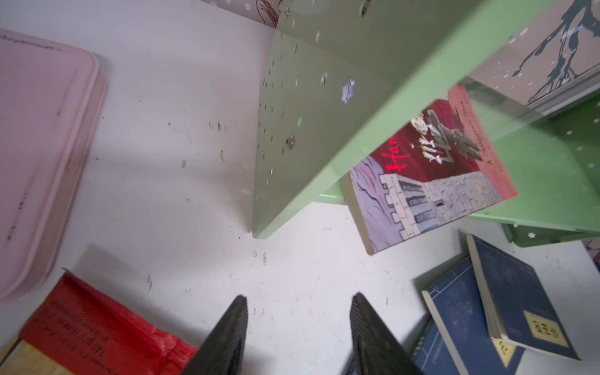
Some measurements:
Which is the more distant of point (54, 329) and point (131, 249)?

Point (131, 249)

Estimate the true distance between point (370, 56) and point (54, 329). Roughly is fine.

21 cm

Guess how far point (111, 275) is from the lens. Roughly is fine.

17 cm

point (108, 214) vs point (370, 56), which is further away

Point (108, 214)

